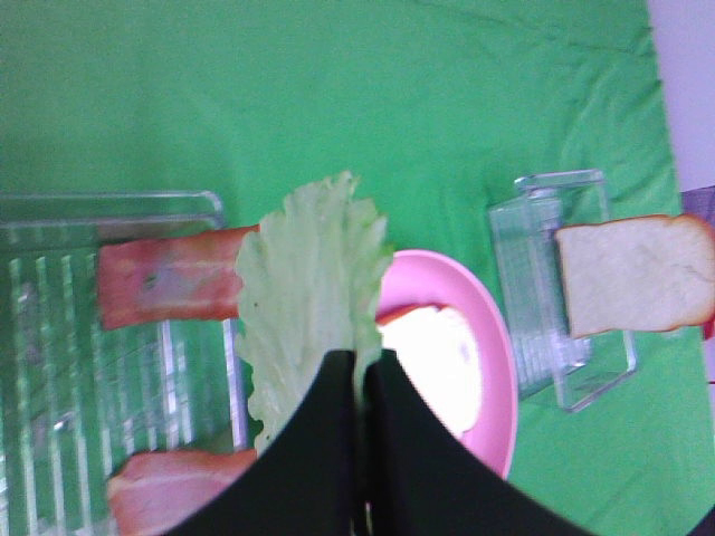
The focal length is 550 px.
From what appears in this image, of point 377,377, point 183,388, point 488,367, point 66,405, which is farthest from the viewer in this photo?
point 488,367

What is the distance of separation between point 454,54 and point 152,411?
38.3 cm

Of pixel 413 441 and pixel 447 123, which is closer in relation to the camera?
pixel 413 441

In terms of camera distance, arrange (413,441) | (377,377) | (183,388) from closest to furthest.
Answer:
(413,441) < (377,377) < (183,388)

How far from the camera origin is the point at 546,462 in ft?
1.645

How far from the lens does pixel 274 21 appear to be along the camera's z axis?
37.5 centimetres

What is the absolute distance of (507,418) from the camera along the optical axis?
0.432m

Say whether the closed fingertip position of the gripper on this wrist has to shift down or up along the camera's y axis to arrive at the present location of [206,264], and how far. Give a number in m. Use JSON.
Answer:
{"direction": "up", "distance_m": 0.021}

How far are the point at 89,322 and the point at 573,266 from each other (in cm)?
43.6

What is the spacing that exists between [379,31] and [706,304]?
353mm

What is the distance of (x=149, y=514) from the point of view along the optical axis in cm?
27.4

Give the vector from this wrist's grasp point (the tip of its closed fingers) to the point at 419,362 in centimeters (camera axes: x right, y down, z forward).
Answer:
(4.4, 4.9, 25.6)

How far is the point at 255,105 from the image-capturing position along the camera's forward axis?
35.6 cm

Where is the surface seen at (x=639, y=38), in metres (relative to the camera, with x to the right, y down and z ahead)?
(0.393, -0.283, 0.769)

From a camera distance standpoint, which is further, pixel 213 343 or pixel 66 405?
pixel 213 343

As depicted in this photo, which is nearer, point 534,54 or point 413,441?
point 413,441

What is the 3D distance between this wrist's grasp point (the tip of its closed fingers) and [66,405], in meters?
0.204

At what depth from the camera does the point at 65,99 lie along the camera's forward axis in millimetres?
284

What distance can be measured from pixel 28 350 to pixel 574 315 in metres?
0.465

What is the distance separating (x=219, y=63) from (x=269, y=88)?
3.6 centimetres

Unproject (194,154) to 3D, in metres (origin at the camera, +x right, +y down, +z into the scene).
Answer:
(-0.094, -0.052, 0.325)

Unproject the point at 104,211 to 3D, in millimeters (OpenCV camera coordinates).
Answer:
(-130, -17, 288)

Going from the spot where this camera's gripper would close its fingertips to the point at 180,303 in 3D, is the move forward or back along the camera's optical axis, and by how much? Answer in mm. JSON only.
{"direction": "forward", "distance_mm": 169}

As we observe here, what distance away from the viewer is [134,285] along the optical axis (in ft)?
0.934

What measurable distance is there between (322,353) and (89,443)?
0.668ft

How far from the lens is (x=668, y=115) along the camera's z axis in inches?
31.36

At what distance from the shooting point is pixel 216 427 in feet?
1.013
